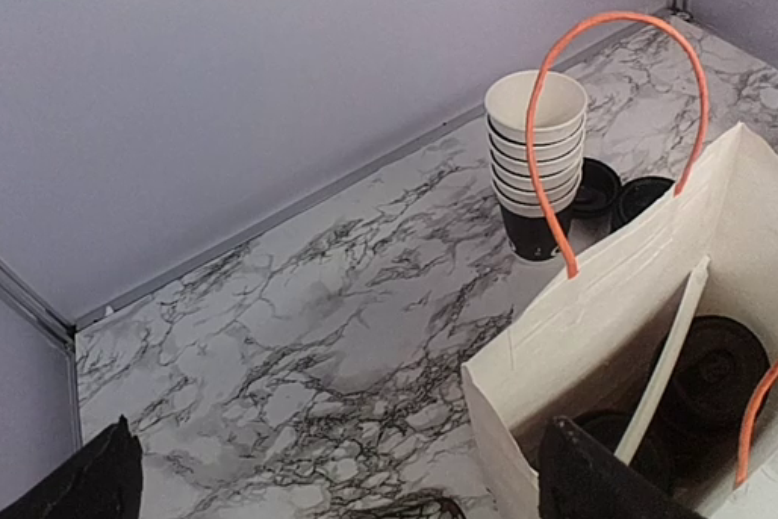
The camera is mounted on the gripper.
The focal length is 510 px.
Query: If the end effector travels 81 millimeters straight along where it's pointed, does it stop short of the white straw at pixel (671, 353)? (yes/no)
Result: Yes.
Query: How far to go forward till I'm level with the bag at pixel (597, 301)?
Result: Still 123 millimeters.
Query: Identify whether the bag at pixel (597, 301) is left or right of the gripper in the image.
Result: That's right.
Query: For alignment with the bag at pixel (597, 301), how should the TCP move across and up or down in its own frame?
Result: The in-plane displacement from the gripper axis to the bag at pixel (597, 301) amounts to 130 millimeters right and 59 millimeters down.
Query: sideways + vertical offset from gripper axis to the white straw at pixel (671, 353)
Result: Move the gripper 195 millimeters right and 100 millimeters down.
